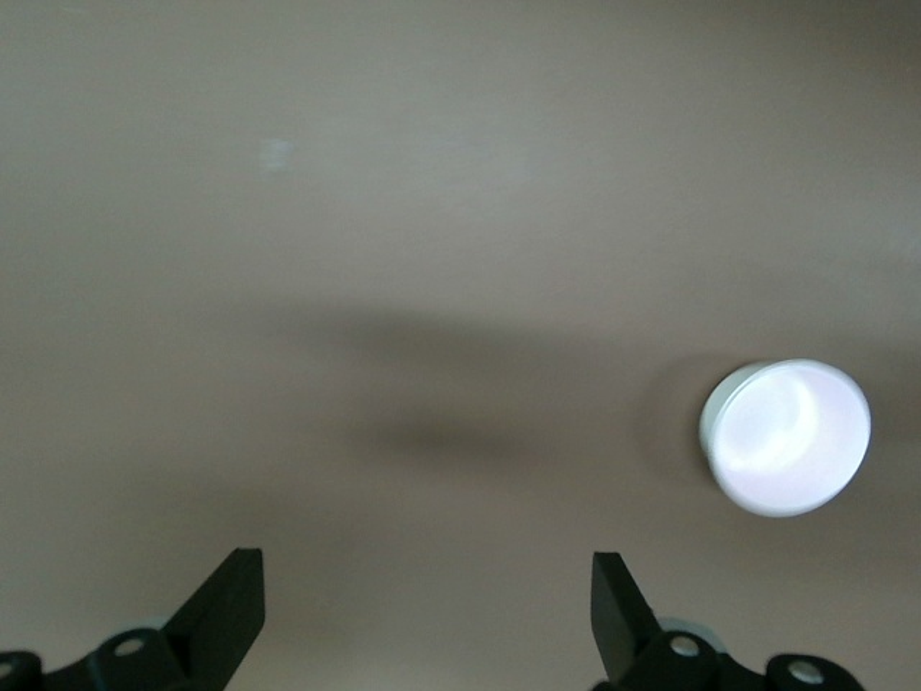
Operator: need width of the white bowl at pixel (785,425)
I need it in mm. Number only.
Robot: 133
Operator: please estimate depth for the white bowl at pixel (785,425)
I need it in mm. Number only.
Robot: 448
